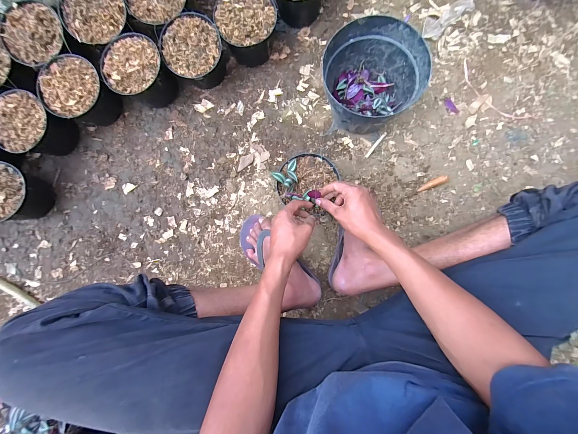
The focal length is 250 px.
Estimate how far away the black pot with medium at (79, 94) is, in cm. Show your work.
Endpoints: (40, 98), (120, 98)
Actual size: about 21.1 cm
Apparent size = 120 - 40 = 80 px
Depth = focal length * actual size / apparent size = 250 * 21.1 / 80 = 65.9 cm
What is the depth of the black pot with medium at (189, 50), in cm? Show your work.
Endpoints: (197, 12), (197, 87)
Actual size: about 19.6 cm
Apparent size = 87 - 12 = 75 px
Depth = focal length * actual size / apparent size = 250 * 19.6 / 75 = 65.3 cm
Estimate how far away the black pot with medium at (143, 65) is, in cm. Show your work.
Endpoints: (102, 77), (176, 78)
Actual size: about 19.4 cm
Apparent size = sqrt((176 - 102)^2 + (78 - 77)^2) = 74 px
Depth = focal length * actual size / apparent size = 250 * 19.4 / 74 = 65.5 cm
